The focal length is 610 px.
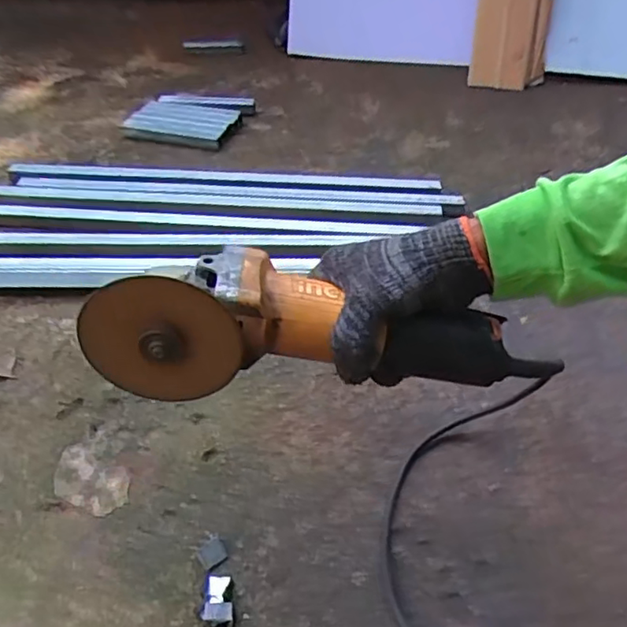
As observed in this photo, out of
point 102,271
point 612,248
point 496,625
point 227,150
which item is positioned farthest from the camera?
point 227,150

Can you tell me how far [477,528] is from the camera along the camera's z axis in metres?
0.496

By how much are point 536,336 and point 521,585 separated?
271 mm

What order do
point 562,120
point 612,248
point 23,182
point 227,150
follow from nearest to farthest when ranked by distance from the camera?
point 612,248
point 23,182
point 227,150
point 562,120

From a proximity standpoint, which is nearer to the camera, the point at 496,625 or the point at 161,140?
the point at 496,625

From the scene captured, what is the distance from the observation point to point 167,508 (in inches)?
19.86

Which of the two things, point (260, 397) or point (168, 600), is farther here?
point (260, 397)

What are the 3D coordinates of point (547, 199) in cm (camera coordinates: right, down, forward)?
(14.9, -7.2, 38.8)

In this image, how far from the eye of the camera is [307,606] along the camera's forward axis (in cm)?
44.9

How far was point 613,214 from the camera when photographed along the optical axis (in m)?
0.379

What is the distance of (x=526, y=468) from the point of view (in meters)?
0.532

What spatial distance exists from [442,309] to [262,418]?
0.228 meters

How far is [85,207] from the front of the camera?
0.780 metres

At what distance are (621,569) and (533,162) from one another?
0.725 meters

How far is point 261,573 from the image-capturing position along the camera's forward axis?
1.528 feet

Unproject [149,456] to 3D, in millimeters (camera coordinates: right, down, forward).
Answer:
(-146, 127, 543)

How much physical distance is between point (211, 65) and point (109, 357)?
89.0 cm

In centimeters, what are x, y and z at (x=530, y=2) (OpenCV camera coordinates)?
(37.3, -53.4, 104.9)

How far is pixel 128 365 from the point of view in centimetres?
39.3

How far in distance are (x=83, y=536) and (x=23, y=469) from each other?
0.300ft

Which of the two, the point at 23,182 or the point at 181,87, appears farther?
the point at 181,87

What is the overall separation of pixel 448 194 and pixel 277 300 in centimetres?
47.6

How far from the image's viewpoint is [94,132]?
37.27 inches
